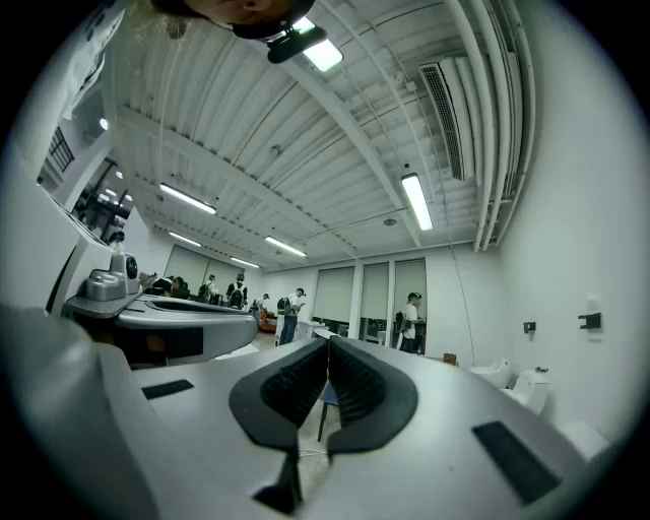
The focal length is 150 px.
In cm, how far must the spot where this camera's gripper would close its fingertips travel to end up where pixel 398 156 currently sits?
217.8

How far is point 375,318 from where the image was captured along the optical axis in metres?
3.70

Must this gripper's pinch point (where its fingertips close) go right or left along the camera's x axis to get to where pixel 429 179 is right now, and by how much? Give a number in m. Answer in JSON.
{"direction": "right", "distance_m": 1.346}

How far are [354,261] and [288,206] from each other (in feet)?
8.43

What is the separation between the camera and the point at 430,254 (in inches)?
127.74

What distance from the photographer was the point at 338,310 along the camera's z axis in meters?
4.42

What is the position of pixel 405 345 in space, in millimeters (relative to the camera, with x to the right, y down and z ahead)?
(1449, 1612, 2553)

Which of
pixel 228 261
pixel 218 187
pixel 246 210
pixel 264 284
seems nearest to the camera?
pixel 218 187

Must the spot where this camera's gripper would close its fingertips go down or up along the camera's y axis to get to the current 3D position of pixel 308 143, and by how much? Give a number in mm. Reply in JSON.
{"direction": "up", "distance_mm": 1509}

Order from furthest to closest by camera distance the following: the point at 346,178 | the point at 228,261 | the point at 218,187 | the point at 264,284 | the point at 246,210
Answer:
the point at 264,284 > the point at 228,261 > the point at 246,210 > the point at 218,187 > the point at 346,178

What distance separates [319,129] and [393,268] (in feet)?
11.12

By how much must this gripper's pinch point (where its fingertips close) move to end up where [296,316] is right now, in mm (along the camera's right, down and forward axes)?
(-873, 1385, 3744)

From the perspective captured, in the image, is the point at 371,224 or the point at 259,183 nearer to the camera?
the point at 259,183

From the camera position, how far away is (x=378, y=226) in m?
3.14

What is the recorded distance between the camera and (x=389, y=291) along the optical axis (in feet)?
11.88

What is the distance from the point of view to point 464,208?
6.846 feet

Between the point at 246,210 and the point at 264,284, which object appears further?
the point at 264,284

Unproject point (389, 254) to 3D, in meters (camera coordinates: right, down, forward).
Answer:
(1.594, -0.187, 3.954)

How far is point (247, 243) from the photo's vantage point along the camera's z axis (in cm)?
485.0

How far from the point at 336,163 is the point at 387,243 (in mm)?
2472

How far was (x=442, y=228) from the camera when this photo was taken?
2.72 meters

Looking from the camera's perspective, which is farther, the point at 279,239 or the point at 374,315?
the point at 279,239

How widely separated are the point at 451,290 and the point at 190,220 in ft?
23.41

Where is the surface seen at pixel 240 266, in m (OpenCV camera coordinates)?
(-3.617, 0.210, 5.714)

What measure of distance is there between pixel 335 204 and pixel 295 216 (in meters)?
0.81

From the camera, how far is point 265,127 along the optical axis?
1416mm

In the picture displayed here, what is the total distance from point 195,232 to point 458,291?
776.0cm
